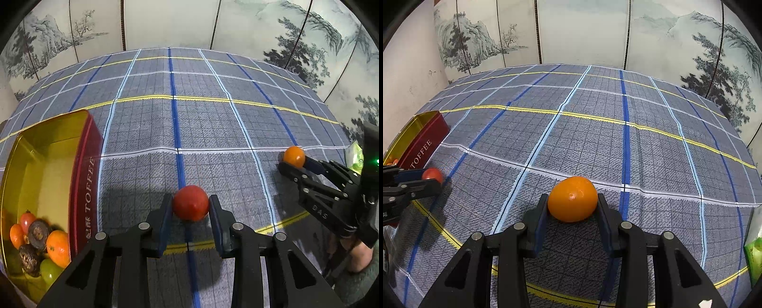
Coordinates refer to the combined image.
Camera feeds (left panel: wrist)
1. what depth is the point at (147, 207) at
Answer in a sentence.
In camera coordinates, the point at (147, 207) has a depth of 13.4 cm.
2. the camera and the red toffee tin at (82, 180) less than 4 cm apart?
No.
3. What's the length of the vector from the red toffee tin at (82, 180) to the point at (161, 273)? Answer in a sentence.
The point at (161, 273) lies at a distance from the red toffee tin at (82, 180) of about 11.2 cm.
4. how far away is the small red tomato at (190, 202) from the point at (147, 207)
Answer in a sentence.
The actual distance between the point at (147, 207) and the small red tomato at (190, 202) is close to 5.5 cm.
